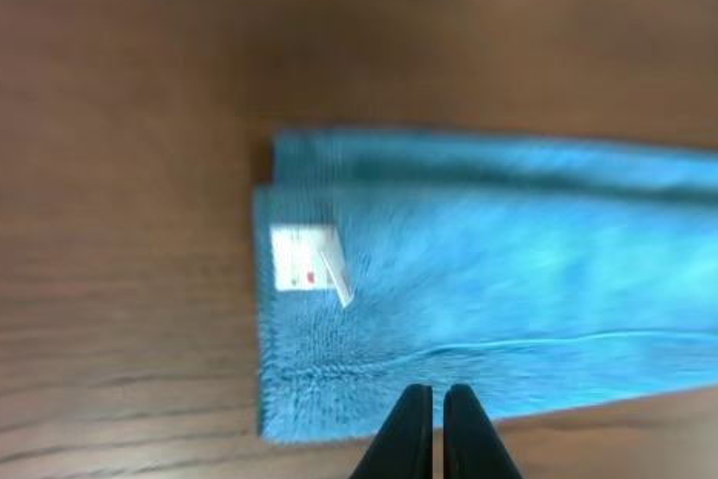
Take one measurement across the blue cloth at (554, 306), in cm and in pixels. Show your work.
Real size ≈ 13.4 cm
Opposite edges: (548, 138), (558, 409)
Apparent size = √((558 − 548)² + (409 − 138)²) = 271 px
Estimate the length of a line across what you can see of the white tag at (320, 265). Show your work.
Real size ≈ 2.8 cm
Opposite edges: (275, 268), (346, 264)
Apparent size = √((346 − 275)² + (268 − 264)²) = 71 px
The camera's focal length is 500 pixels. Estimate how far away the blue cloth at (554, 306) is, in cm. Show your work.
Distance = focal length × real size ÷ apparent size = 500 × 13.4 ÷ 271 = 24.7 cm
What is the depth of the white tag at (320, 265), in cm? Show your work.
Distance = focal length × real size ÷ apparent size = 500 × 2.8 ÷ 71 = 19.7 cm
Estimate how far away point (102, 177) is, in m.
0.177
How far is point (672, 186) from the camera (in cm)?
27.5
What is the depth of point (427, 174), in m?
0.222
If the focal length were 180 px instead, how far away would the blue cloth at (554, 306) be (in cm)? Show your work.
Distance = focal length × real size ÷ apparent size = 180 × 13.4 ÷ 271 = 8.9 cm
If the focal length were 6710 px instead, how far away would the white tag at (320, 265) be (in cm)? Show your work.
Distance = focal length × real size ÷ apparent size = 6710 × 2.8 ÷ 71 = 264.6 cm
